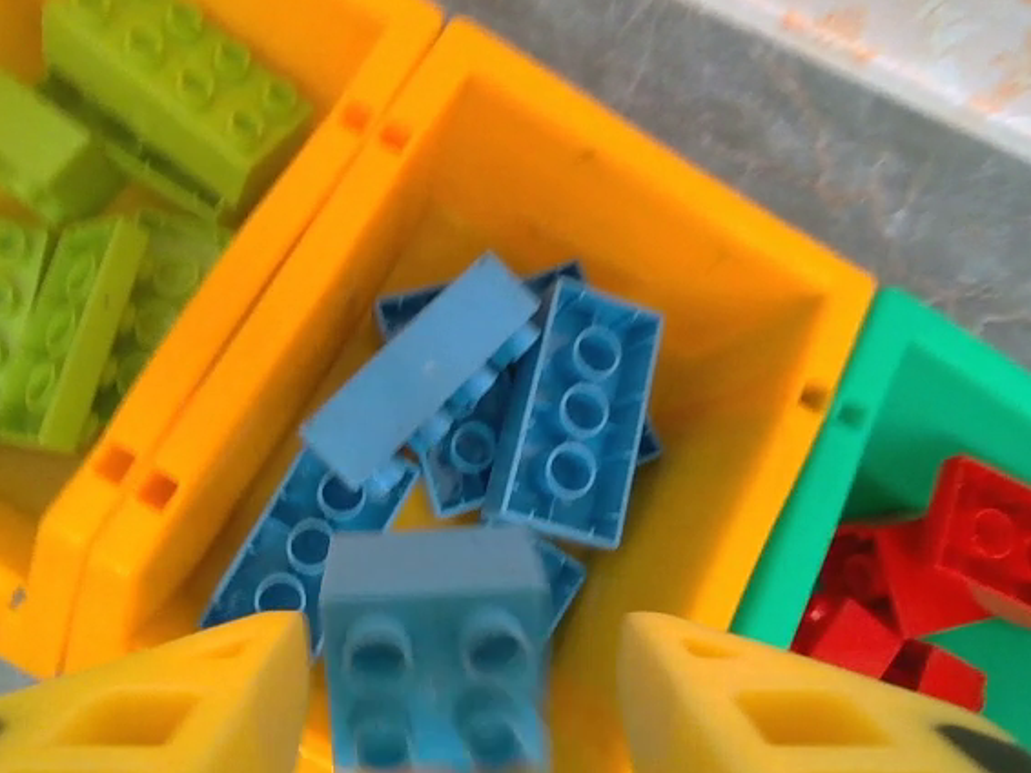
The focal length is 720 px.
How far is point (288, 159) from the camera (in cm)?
20.5
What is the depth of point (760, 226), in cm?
16.8
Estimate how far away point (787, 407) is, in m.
0.162
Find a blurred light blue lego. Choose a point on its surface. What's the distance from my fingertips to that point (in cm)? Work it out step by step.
Where the fingertips would meet: pixel (462, 646), depth ~ 9.4 cm
Blurred light blue lego: pixel (438, 644), depth ~ 9.6 cm
Forward = object depth - fingertip depth = 9.6 - 9.4 = 0.2 cm
Right of the fingertips ~ -0.3 cm
Down from the fingertips ~ 0.1 cm
Total distance = sqrt(forward**2 + right**2 + down**2) = sqrt(0.2**2 + (-0.3)**2 + 0.1**2) = 0.4 cm
